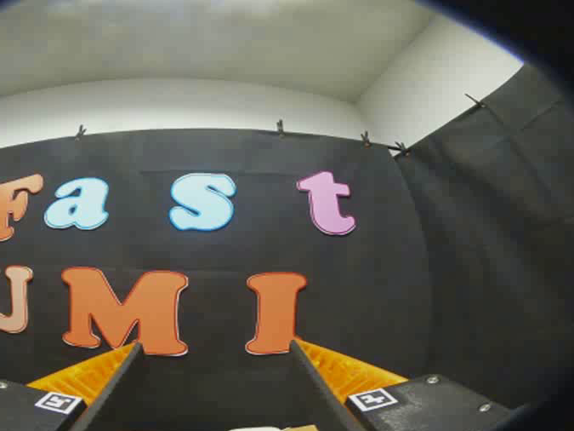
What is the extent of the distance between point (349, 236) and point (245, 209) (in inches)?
14.92

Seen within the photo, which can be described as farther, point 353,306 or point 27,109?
point 27,109

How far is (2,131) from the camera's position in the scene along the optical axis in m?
1.27

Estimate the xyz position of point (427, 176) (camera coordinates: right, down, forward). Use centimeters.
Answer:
(66.6, -22.1, 118.2)

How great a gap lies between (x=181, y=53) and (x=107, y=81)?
722 mm

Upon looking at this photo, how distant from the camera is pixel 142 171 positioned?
865 millimetres

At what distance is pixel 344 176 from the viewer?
1097 mm

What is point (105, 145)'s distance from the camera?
0.88 metres

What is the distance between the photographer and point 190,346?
66.2cm

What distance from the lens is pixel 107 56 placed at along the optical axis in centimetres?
163.7

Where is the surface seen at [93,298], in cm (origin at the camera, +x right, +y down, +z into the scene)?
(-55.4, 27.1, 63.4)

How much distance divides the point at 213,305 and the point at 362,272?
20.35 inches

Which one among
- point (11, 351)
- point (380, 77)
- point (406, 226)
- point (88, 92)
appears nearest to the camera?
point (11, 351)

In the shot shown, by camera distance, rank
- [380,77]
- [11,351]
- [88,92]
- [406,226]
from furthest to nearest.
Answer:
[380,77], [88,92], [406,226], [11,351]

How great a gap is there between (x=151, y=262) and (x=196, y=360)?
0.36 m

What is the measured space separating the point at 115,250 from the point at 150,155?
42.2 centimetres

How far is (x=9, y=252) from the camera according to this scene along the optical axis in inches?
23.28

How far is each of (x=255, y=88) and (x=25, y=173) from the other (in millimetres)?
2187

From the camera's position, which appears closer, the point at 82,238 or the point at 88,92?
the point at 82,238

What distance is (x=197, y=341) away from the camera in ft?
2.21

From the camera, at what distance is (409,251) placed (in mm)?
1038

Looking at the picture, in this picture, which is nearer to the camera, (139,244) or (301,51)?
(139,244)

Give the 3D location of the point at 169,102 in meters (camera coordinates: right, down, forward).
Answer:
(-0.882, -1.094, 1.969)
